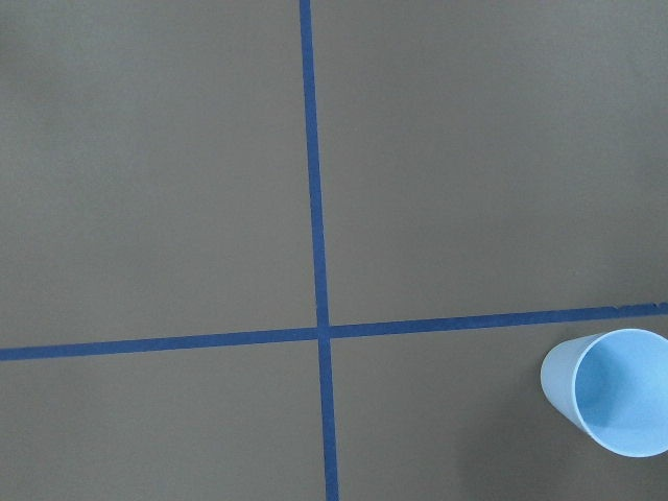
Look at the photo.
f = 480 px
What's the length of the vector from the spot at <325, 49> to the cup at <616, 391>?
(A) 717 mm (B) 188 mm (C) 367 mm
C
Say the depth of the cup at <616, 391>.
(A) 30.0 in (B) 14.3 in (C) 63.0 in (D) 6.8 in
B
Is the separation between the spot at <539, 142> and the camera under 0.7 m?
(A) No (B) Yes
B
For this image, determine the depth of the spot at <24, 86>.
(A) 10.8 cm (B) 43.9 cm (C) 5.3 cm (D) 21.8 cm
B
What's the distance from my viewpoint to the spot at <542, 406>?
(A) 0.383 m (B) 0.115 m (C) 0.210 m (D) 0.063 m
A
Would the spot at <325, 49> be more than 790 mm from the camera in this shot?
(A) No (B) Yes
A
